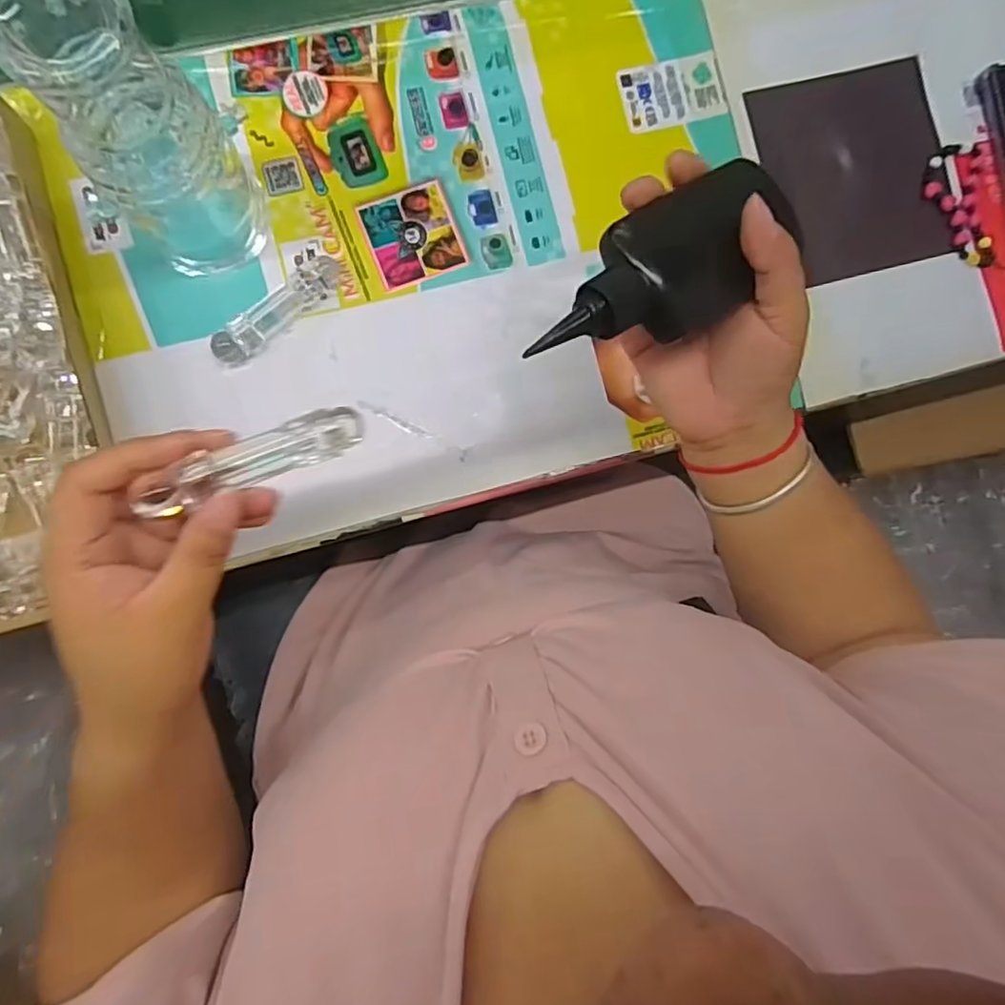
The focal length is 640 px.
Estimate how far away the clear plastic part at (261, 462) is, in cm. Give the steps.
Endpoints: (131, 505), (362, 420)
True size ≈ 10.5 cm
Size in the image = sqrt((362 - 131)^2 + (505 - 420)^2) = 246 px
Distance = focal length * true size / size in the image = 640 * 10.5 / 246 = 27.3 cm
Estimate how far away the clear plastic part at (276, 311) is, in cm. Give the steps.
Endpoints: (216, 359), (337, 262)
True size ≈ 10.1 cm
Size in the image = sqrt((337 - 216)^2 + (359 - 262)^2) = 155 px
Distance = focal length * true size / size in the image = 640 * 10.1 / 155 = 41.7 cm
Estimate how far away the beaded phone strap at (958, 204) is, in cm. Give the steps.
Endpoints: (975, 141), (981, 269)
True size ≈ 9.3 cm
Size in the image = sqrt((981 - 975)^2 + (269 - 141)^2) = 128 px
Distance = focal length * true size / size in the image = 640 * 9.3 / 128 = 46.5 cm
